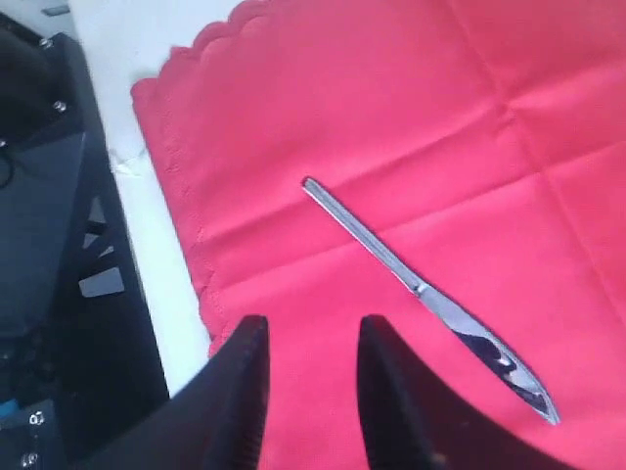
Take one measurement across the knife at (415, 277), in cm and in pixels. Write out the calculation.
Actual size ≈ 21.0 cm
Edge pixels: (313, 179), (558, 415)
Size in the image = √((558 - 313)² + (415 - 179)²) = 340 px
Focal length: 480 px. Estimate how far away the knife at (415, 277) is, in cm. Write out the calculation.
Depth = focal length · actual size / size in the image = 480 · 21.0 / 340 = 29.6 cm
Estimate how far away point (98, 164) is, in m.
0.43
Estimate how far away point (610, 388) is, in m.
0.27
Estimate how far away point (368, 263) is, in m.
0.33
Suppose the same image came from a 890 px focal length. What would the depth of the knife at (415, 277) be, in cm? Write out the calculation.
Depth = focal length · actual size / size in the image = 890 · 21.0 / 340 = 55.0 cm
